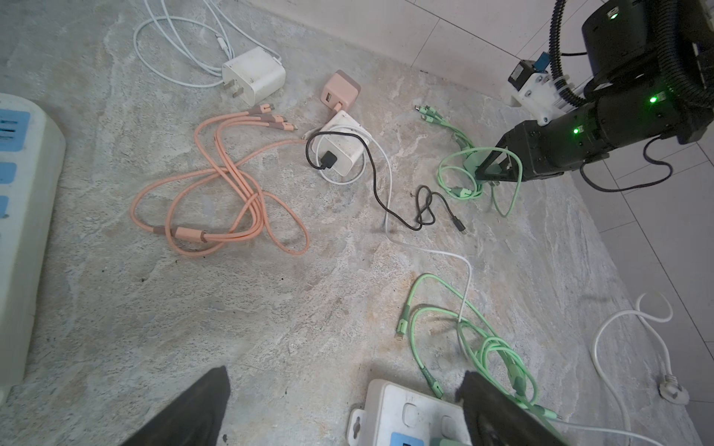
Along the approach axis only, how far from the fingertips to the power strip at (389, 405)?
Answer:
Approx. 6.9 centimetres
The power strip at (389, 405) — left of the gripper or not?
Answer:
No
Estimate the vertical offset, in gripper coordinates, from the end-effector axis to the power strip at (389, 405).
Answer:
Down: 12.9 centimetres
